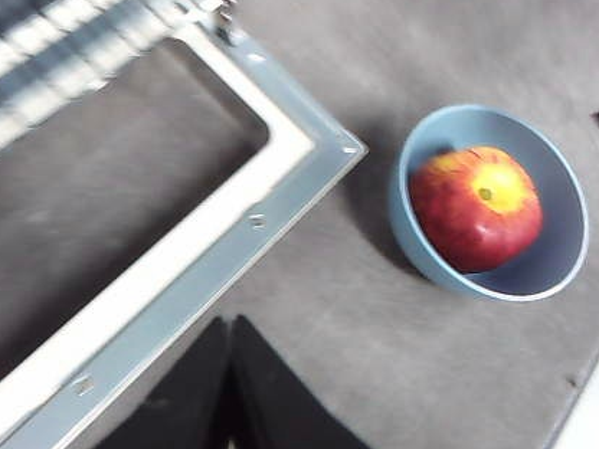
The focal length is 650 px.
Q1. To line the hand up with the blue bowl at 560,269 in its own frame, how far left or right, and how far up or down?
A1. right by 0.190 m, then down by 0.113 m

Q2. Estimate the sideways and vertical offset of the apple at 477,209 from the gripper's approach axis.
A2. right by 0.136 m, then down by 0.075 m

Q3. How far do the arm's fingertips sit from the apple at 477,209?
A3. 0.279 m

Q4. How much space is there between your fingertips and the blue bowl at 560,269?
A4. 0.321 m

